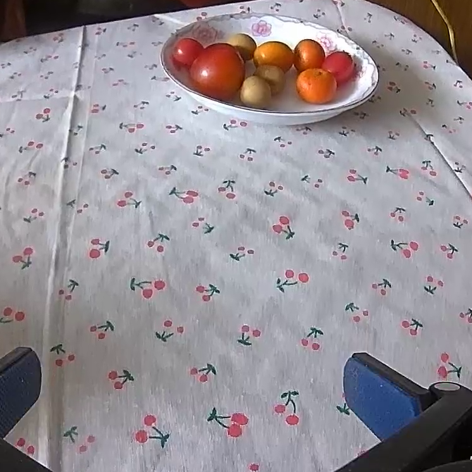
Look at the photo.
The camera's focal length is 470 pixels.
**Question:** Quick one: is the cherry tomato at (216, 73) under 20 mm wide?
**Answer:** No.

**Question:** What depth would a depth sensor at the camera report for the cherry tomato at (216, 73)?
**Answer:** 345 mm.

